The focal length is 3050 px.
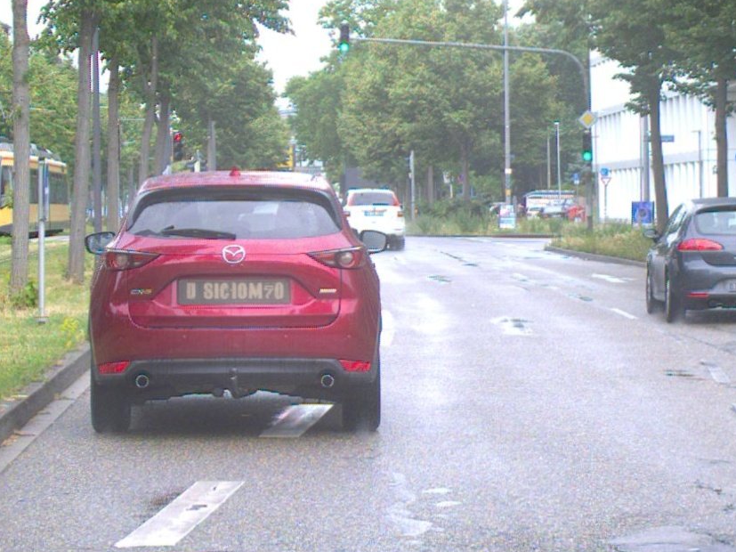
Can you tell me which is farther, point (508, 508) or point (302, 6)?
point (302, 6)

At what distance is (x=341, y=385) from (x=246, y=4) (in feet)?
150

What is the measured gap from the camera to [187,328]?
18136mm

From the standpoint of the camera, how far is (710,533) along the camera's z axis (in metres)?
13.7

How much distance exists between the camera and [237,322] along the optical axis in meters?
18.1

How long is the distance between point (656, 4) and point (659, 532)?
179 ft

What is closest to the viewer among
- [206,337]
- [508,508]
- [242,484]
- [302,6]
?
[508,508]

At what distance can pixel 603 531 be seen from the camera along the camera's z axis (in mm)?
13615

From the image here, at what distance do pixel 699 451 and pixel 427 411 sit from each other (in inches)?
142

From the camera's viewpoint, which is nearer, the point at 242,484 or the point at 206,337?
the point at 242,484

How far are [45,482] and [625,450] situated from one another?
3.87 meters

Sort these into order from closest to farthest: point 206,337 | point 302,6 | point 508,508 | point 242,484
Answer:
point 508,508
point 242,484
point 206,337
point 302,6

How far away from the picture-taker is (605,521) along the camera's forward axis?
14.1 metres

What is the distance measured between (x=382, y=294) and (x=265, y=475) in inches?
94.0

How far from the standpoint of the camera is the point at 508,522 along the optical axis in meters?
14.1

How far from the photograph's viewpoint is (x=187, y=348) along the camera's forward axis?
18069 mm

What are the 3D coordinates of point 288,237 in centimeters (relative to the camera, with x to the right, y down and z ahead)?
(-47, -23, 1822)

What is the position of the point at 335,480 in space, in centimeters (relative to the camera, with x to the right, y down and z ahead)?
(-17, 106, 1599)

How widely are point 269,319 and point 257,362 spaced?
0.27 meters

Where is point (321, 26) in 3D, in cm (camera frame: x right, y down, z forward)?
(-114, -612, 7518)

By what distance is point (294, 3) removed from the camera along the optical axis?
7499 cm

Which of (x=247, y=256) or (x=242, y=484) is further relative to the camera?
(x=247, y=256)

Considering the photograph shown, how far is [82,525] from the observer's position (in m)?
14.1
